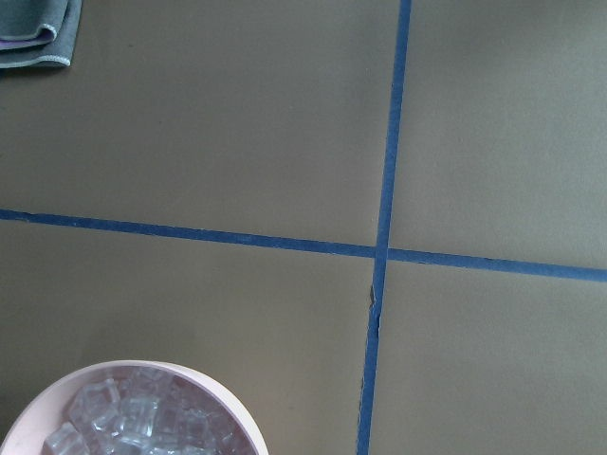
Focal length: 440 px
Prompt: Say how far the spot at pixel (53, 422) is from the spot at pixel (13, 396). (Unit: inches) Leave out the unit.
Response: 4.2

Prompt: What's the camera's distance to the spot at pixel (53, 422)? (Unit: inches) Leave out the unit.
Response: 13.2

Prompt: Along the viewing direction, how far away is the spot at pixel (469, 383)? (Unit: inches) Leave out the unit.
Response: 14.3

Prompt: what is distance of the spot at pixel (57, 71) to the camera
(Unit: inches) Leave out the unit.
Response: 17.4

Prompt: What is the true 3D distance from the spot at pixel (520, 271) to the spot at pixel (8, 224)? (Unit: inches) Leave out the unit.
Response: 18.8

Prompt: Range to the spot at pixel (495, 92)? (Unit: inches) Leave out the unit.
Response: 15.2

